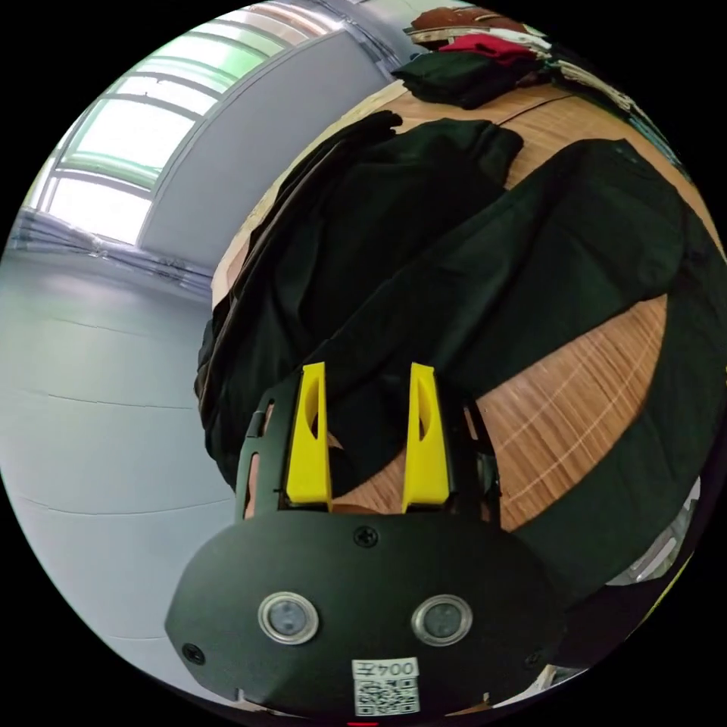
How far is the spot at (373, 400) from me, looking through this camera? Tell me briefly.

Looks like 29.6 cm.

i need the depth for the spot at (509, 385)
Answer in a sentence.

The depth is 21.9 cm.

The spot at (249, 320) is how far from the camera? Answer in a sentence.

I'd estimate 28.9 cm.

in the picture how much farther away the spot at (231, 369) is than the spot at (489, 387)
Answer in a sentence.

The spot at (231, 369) is farther by 7.7 cm.

